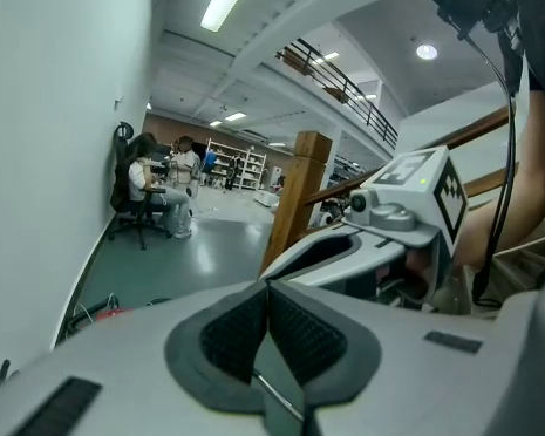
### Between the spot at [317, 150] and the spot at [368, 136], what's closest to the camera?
the spot at [317, 150]

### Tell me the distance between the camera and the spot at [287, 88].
around 2.56 m

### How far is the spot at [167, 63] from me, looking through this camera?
around 2.22 m

